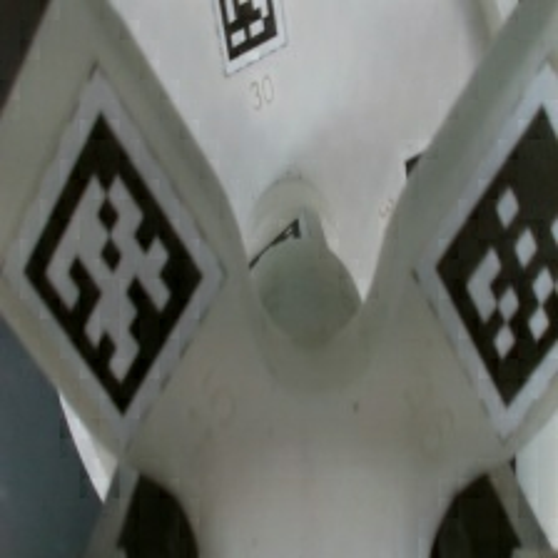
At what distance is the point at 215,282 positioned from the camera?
2.39 inches

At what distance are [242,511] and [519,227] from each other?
51 mm

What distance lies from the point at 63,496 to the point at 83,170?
0.168 metres

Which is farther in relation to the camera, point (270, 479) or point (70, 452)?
point (70, 452)

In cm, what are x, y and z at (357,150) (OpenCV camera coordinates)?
(3.0, -2.8, 15.8)

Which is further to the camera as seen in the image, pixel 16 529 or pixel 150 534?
pixel 16 529

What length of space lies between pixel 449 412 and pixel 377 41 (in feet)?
0.382

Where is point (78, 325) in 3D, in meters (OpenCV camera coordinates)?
(-0.031, 0.004, 0.060)

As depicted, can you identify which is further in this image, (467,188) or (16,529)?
(16,529)

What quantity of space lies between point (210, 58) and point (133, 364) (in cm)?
10.8

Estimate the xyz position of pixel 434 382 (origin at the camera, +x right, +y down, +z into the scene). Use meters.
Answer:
(0.025, 0.010, 0.064)

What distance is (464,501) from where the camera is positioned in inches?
2.66

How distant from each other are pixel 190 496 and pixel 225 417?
0.011 metres

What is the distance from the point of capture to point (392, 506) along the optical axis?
2.71 inches

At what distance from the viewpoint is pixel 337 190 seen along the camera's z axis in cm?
16.0

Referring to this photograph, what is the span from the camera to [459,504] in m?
0.068

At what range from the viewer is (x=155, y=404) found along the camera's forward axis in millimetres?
64

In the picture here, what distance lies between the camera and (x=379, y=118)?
16.1 centimetres

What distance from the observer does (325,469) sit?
67mm

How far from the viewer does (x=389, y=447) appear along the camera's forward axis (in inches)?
2.63

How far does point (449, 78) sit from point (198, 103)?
10.2 cm
